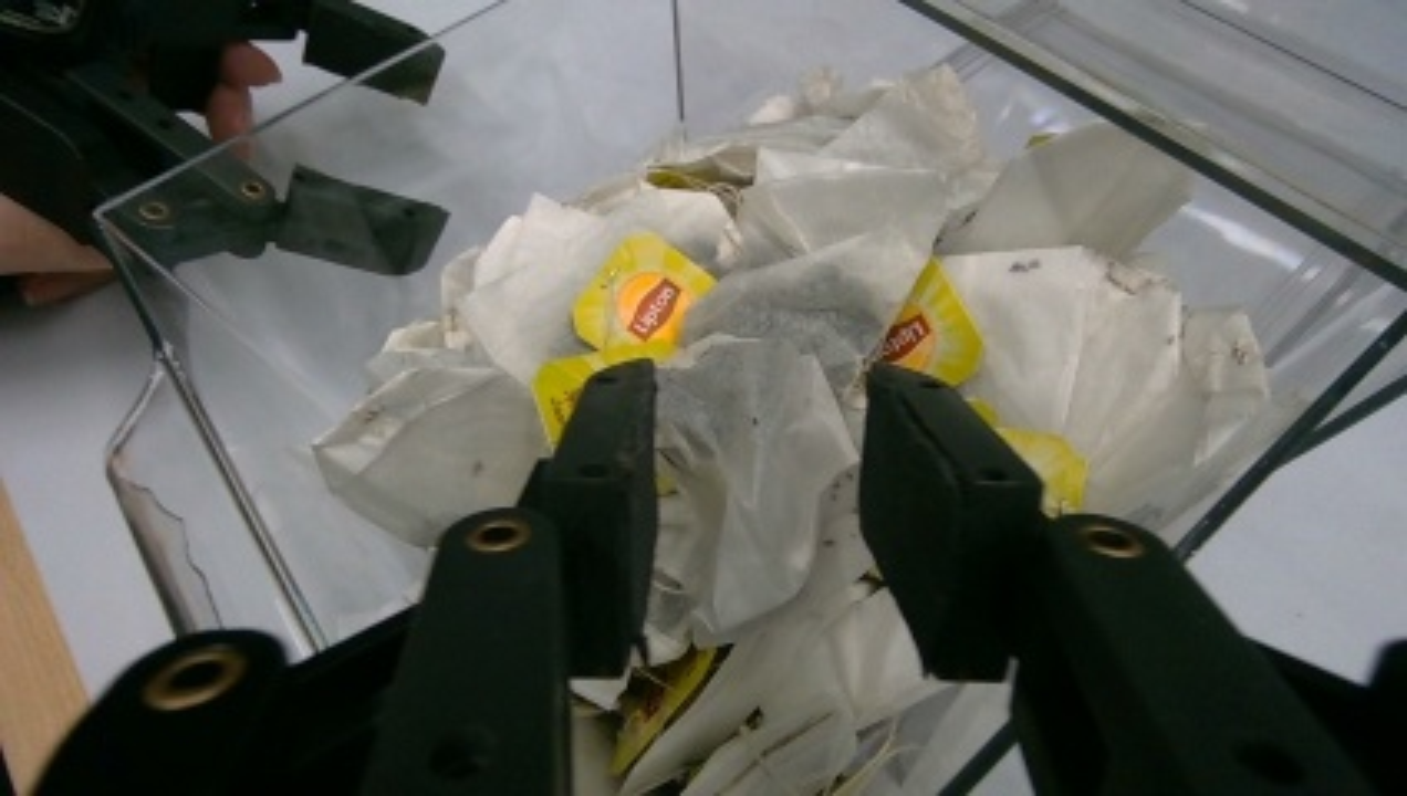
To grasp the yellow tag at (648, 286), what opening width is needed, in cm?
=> about 2.0 cm
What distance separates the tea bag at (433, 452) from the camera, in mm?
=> about 120 mm
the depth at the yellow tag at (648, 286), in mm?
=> about 146 mm
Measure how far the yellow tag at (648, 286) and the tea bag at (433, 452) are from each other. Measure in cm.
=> about 5.3 cm
